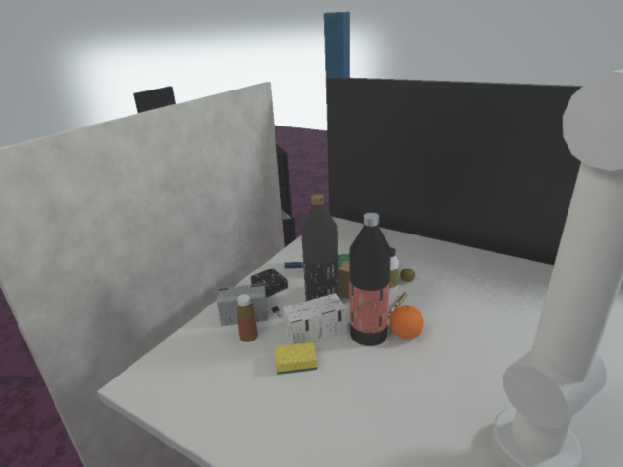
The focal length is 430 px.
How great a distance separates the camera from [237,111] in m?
1.40

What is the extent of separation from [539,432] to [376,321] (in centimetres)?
37.1

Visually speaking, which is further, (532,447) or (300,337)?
(300,337)

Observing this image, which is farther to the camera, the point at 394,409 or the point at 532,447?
the point at 394,409

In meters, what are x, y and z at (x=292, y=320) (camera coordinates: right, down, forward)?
(-0.043, 0.195, 0.954)

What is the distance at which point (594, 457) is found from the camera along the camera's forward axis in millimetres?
719

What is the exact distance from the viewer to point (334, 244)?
3.306 ft

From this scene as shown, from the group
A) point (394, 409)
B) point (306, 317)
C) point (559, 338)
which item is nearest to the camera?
point (559, 338)

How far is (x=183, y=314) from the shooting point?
4.541 feet

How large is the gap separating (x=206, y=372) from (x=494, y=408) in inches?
23.26

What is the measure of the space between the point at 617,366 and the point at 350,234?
0.81 m

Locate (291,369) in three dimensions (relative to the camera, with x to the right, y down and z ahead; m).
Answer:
(-0.043, 0.291, 0.913)

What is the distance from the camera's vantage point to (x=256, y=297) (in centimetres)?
104.2

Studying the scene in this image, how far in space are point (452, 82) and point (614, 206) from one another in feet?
2.77

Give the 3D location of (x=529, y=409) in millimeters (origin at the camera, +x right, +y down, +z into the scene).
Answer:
(330, 266, 645)

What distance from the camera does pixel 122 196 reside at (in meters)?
1.10

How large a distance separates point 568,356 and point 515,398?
119 mm

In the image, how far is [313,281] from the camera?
1.04 m

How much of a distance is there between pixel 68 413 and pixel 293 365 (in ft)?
2.12

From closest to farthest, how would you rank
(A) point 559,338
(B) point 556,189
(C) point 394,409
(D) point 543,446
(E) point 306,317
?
1. (A) point 559,338
2. (D) point 543,446
3. (C) point 394,409
4. (E) point 306,317
5. (B) point 556,189

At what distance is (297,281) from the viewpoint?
1229mm

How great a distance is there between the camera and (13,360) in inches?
86.75

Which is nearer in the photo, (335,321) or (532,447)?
(532,447)
